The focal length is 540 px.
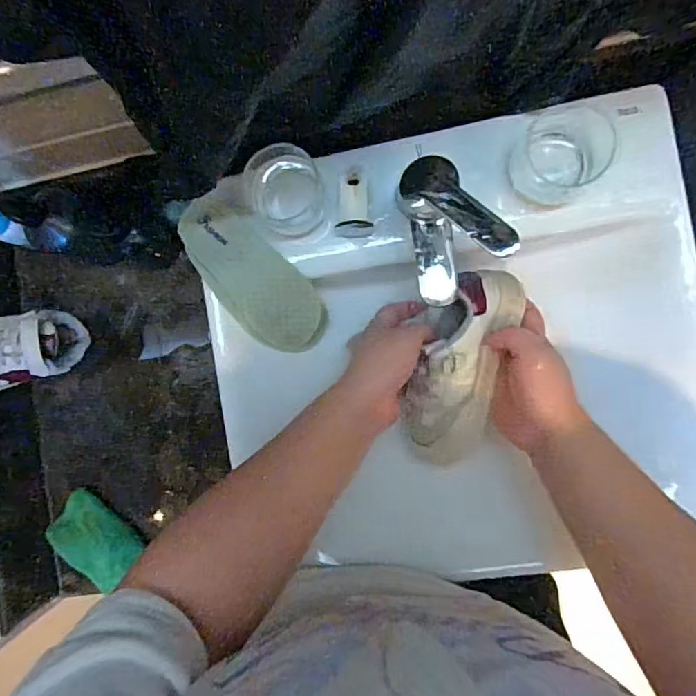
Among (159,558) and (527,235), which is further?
(527,235)

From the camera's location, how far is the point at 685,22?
0.502m

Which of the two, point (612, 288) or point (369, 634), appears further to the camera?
point (612, 288)

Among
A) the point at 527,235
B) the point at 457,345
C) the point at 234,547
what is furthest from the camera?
the point at 527,235

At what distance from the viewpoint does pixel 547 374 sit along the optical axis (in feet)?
1.545

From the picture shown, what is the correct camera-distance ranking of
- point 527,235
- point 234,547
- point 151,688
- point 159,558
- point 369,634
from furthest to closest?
point 527,235, point 234,547, point 159,558, point 369,634, point 151,688

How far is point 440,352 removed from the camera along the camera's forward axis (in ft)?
1.645

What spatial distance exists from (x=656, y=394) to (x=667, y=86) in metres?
0.291

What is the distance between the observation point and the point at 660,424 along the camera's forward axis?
0.542 m

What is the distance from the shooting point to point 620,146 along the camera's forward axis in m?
0.508

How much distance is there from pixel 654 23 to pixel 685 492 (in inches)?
16.93

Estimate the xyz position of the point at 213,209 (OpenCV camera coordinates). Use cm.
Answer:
(-13.5, -13.8, 52.6)

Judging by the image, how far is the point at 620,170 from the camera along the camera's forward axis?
1.675ft

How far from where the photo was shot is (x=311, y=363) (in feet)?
1.951

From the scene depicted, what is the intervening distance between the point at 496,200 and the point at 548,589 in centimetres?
48.1

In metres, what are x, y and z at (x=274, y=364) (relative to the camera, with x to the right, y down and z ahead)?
(-0.080, 0.017, 0.580)

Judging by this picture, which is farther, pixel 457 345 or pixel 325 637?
pixel 457 345

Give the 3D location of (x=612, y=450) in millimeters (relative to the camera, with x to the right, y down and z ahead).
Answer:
(202, 79, 441)

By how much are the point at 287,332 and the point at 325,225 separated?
12.0cm

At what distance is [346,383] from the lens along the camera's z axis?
485mm

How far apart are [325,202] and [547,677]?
414 mm

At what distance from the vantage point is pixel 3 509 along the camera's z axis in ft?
2.066

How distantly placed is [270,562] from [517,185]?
40.8cm
